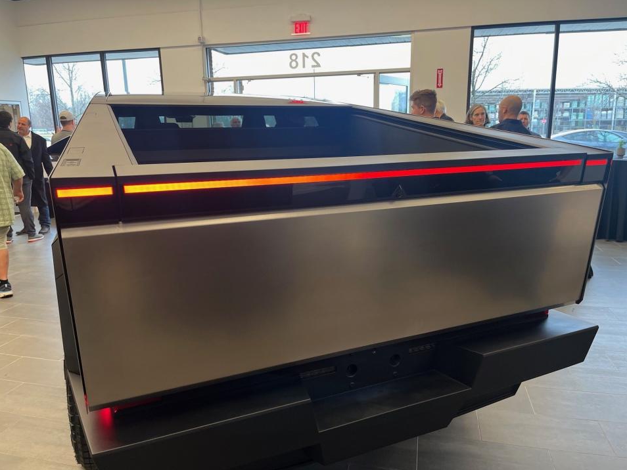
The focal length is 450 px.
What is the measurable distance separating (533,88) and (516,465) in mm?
8397

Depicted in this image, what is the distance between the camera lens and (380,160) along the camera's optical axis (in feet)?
4.53

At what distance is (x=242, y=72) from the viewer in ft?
32.7

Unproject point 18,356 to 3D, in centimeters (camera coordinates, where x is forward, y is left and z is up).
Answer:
(319, 207, -86)

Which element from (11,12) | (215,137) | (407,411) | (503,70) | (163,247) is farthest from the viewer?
(11,12)

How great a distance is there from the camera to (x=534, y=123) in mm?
8830

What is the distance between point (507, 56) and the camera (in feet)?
28.5

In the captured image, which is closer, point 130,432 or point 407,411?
point 130,432

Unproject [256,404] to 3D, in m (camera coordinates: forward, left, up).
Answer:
(1.24, 0.15, -0.46)

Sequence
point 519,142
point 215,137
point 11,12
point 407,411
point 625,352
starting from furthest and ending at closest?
1. point 11,12
2. point 625,352
3. point 215,137
4. point 519,142
5. point 407,411

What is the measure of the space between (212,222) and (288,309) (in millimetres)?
317

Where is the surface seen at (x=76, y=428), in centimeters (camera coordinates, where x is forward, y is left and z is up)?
(181, 94, -77)

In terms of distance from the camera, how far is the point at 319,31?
9211 millimetres

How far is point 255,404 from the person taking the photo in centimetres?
124

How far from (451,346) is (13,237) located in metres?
7.85

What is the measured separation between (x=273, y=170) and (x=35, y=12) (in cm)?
1238

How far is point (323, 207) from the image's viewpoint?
1270 millimetres

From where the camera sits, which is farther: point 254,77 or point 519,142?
point 254,77

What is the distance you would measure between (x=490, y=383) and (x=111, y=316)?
4.01ft

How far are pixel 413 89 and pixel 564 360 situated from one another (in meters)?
8.18

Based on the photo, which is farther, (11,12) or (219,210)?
(11,12)

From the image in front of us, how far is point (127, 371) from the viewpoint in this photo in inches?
43.5

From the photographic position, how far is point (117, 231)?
1.04 m
